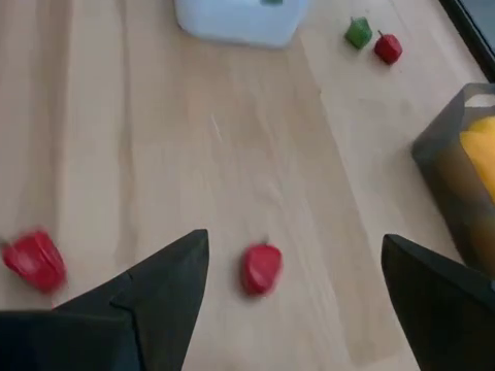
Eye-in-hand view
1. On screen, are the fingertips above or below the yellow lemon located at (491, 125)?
In the image, the fingertips are below the yellow lemon located at (491, 125).
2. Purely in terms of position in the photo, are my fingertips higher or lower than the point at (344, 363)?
In the photo, the fingertips appear higher than the point at (344, 363).
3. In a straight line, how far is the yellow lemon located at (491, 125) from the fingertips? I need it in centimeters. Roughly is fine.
It's 34 centimeters.
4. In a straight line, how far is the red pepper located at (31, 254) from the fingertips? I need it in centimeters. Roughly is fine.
It's 16 centimeters.
